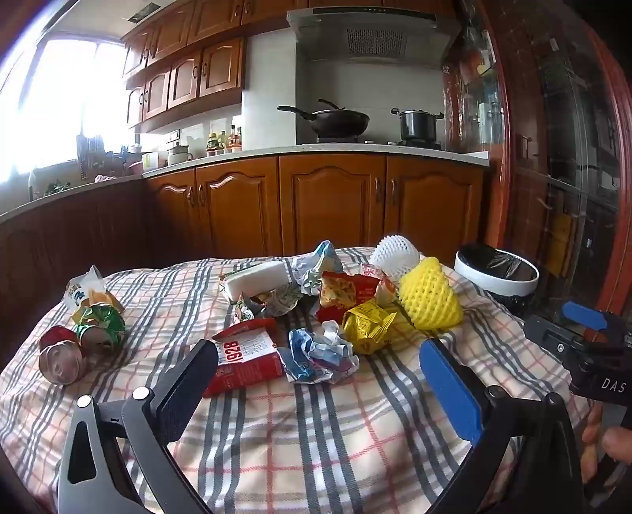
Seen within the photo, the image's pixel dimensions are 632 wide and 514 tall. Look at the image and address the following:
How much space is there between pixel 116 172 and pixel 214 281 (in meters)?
1.430

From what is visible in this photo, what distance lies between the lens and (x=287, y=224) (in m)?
1.059

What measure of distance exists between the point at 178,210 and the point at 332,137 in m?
0.867

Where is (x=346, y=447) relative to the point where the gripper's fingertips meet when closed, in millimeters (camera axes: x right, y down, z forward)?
(22, 104, 31)

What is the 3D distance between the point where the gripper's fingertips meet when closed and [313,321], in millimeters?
207

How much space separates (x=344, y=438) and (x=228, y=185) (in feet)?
3.639

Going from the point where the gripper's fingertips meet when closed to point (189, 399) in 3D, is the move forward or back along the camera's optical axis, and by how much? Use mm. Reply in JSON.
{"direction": "back", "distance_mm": 54}

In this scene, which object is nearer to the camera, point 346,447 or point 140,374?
point 346,447

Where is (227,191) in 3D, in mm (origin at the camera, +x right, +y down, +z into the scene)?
(-421, -365, 1057)

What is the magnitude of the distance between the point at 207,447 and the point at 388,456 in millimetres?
147

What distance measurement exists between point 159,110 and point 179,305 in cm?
151.1

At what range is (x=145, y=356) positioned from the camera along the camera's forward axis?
25.0 centimetres

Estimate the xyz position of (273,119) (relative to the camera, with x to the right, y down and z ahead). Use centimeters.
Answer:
(-25.1, -82.7, 117.6)

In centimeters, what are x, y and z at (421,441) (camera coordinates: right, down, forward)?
(8.2, 13.5, 15.3)

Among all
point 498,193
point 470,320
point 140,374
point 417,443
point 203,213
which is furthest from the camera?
point 203,213

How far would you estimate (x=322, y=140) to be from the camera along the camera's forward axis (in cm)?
110.3

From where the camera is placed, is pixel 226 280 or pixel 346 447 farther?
pixel 226 280

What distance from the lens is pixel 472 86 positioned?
0.933 m

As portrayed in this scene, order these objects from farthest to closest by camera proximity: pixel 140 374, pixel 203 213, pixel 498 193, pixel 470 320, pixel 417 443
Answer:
pixel 203 213 > pixel 498 193 > pixel 470 320 > pixel 140 374 > pixel 417 443

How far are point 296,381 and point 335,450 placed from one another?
8.2 cm

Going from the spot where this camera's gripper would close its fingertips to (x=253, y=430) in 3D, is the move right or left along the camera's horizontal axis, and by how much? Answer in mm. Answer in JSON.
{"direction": "left", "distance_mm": 57}

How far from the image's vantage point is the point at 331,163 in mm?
947

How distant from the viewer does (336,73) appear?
1.185m

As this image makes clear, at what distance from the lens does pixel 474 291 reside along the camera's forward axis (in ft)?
1.156

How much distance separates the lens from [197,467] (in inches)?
5.36

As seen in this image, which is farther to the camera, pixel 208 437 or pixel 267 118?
pixel 267 118

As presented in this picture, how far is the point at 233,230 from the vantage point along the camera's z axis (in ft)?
3.660
